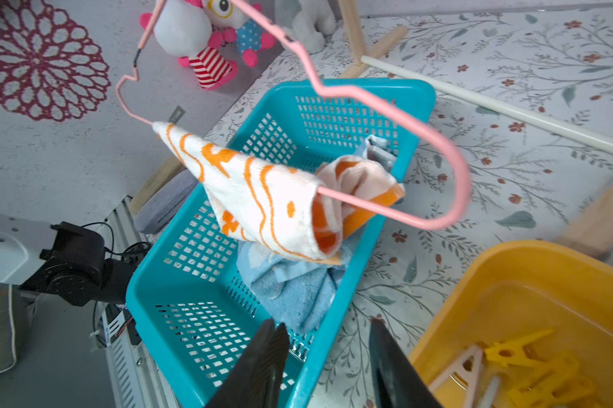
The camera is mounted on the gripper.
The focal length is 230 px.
how far is the hand from the blue towels at (298,289) at the finger tips
Answer in centimeters.
around 17.7 centimetres
